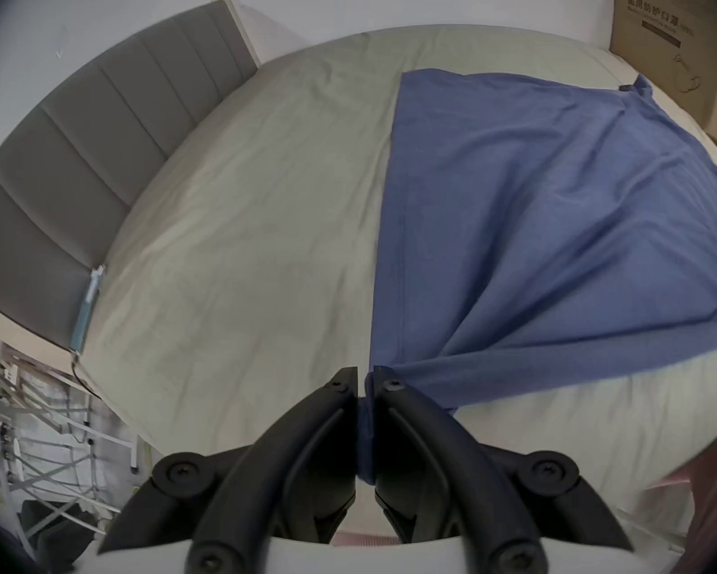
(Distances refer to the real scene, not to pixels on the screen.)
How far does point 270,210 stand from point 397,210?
0.128 metres

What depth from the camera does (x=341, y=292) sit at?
177mm

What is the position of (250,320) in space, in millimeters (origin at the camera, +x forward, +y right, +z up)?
(185, -83, -27)

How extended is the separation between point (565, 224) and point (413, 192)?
125 millimetres

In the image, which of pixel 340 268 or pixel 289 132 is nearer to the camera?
pixel 340 268

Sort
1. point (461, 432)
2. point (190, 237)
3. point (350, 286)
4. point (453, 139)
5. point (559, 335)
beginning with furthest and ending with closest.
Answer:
point (190, 237) > point (453, 139) > point (350, 286) > point (559, 335) > point (461, 432)

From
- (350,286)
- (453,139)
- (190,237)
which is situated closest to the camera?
(350,286)

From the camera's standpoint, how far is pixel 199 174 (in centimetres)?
33.1

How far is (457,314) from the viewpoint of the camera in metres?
0.147

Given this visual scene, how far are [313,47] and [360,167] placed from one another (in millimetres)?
867

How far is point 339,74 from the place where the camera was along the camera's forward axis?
0.390m

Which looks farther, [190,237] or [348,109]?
[348,109]

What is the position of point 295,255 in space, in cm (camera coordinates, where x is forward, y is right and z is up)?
(20.2, -5.1, 2.5)

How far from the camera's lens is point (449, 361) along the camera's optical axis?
0.415ft

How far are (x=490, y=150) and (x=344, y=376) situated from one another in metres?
0.228

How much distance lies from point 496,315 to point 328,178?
0.639 feet

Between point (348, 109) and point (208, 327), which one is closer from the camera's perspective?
point (208, 327)

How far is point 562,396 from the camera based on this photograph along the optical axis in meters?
0.111

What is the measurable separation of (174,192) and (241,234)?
0.239 meters

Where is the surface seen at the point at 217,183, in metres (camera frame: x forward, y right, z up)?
(0.296, -0.194, 0.137)

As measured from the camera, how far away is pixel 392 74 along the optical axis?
337mm

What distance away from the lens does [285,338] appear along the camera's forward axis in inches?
6.73

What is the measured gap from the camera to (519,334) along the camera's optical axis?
126 millimetres
